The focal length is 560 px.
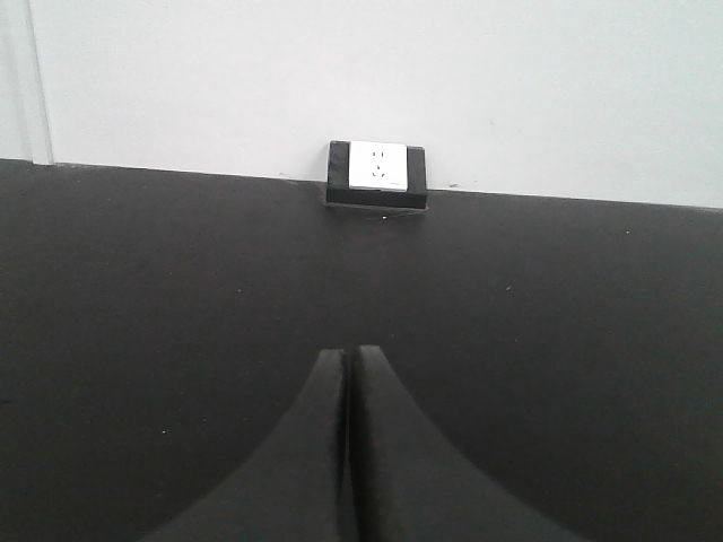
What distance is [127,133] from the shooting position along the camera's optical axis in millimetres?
849

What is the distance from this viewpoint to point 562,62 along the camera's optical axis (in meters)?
0.812

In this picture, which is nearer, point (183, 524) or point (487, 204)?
point (183, 524)

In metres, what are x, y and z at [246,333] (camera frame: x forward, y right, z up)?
(0.513, -0.094, -0.081)

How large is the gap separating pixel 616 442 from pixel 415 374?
160mm

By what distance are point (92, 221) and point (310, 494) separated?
0.703 m

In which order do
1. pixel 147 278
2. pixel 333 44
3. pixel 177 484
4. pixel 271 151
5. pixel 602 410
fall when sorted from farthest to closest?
pixel 271 151
pixel 333 44
pixel 147 278
pixel 602 410
pixel 177 484

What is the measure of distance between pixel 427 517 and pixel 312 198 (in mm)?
767

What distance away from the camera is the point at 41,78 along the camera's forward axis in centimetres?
81.0

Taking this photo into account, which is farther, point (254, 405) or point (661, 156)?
point (661, 156)

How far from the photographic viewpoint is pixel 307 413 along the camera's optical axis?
0.088 m

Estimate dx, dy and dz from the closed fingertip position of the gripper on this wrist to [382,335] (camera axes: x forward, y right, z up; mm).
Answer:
(406, 31, -56)

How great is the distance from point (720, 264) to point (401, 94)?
0.485 metres

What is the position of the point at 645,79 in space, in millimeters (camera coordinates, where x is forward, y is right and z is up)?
(826, 435, 243)

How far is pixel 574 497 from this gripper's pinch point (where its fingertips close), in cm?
33.0

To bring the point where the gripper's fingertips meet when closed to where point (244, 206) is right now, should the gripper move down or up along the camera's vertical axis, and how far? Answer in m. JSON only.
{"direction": "up", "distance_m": 0.085}

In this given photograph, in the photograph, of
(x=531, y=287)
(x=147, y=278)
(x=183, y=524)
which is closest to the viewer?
(x=183, y=524)

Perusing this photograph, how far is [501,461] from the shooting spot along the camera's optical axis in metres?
0.401

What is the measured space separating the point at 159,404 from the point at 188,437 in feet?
0.138

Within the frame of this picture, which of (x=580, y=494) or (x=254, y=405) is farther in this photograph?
(x=254, y=405)

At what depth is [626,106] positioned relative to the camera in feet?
2.769

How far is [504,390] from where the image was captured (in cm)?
47.0

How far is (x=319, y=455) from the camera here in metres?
0.076

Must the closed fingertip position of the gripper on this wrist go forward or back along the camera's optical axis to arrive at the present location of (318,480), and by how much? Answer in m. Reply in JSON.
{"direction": "back", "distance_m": 0.050}

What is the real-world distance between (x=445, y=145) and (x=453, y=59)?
0.127 meters

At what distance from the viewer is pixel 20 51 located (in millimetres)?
790

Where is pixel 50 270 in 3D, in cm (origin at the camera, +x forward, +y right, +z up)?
(58.4, -31.0, -2.6)
